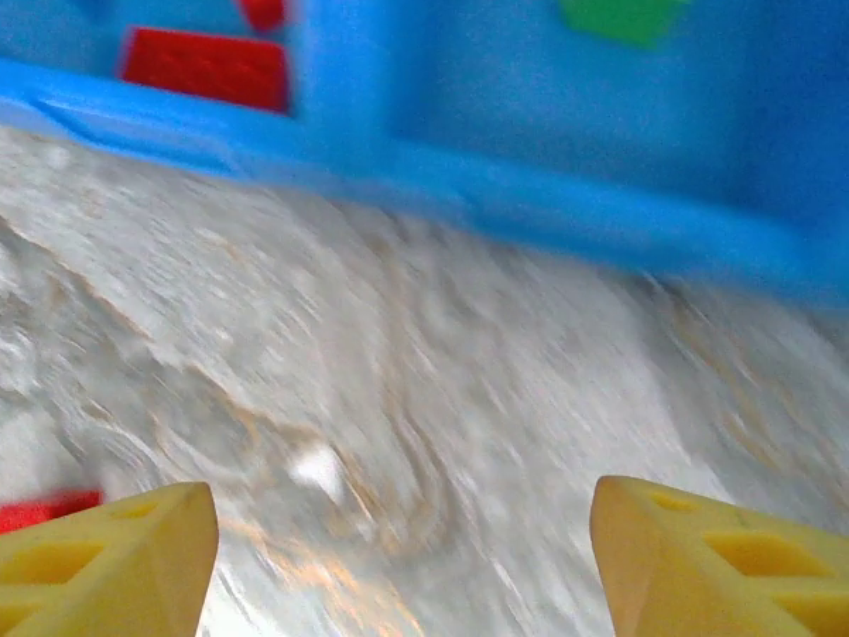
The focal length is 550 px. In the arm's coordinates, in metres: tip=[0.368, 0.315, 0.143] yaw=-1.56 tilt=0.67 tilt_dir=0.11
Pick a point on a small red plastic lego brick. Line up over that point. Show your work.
Small red plastic lego brick: at (27, 513)
Going straight down, the gripper lands at: (428, 461)
Offset right in the picture ≈ -0.137 m
Offset up in the picture ≈ -0.015 m
Picture right, in the arm's axes = (cos(yaw), sin(yaw)) = (cos(-1.56), sin(-1.56)) = (0.011, -1.000)
Picture up, in the arm's axes = (-sin(yaw), cos(yaw)) = (1.000, 0.011)
Move = offset right × picture right + offset up × picture up = -0.137 × (0.011, -1.000) + (-0.015) × (1.000, 0.011) = (-0.017, 0.137) m
Target = tip + move = (0.368, 0.315) + (-0.017, 0.137) = (0.351, 0.452) m
Length of the move = √((-0.017)² + 0.137²) = 0.138 m
Lined up to begin with (within 0.02 m)? 0.138 ≥ 0.02, so no
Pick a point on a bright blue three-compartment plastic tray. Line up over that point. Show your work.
Bright blue three-compartment plastic tray: at (690, 157)
Going straight down, the gripper lands at: (428, 461)
Offset right in the picture ≈ 0.108 m
Offset up in the picture ≈ 0.117 m
Picture right, in the arm's axes = (cos(yaw), sin(yaw)) = (cos(-1.56), sin(-1.56)) = (0.011, -1.000)
Picture up, in the arm's axes = (-sin(yaw), cos(yaw)) = (1.000, 0.011)
Move = offset right × picture right + offset up × picture up = 0.108 × (0.011, -1.000) + 0.117 × (1.000, 0.011) = (0.118, -0.107) m
Target = tip + move = (0.368, 0.315) + (0.118, -0.107) = (0.486, 0.208) m
Length of the move = √(0.118² + (-0.107)²) = 0.159 m
Lined up to begin with (within 0.02 m)? 0.159 ≥ 0.02, so no
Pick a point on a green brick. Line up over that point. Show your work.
Green brick: at (625, 0)
Going straight down, the gripper lands at: (428, 461)
Offset right in the picture ≈ 0.080 m
Offset up in the picture ≈ 0.168 m
Picture right, in the arm's axes = (cos(yaw), sin(yaw)) = (cos(-1.56), sin(-1.56)) = (0.011, -1.000)
Picture up, in the arm's axes = (-sin(yaw), cos(yaw)) = (1.000, 0.011)
Move = offset right × picture right + offset up × picture up = 0.080 × (0.011, -1.000) + 0.168 × (1.000, 0.011) = (0.169, -0.078) m
Target = tip + move = (0.368, 0.315) + (0.169, -0.078) = (0.537, 0.237) m
Length of the move = √(0.169² + (-0.078)²) = 0.186 m
Lined up to begin with (within 0.02 m)? 0.186 ≥ 0.02, so no
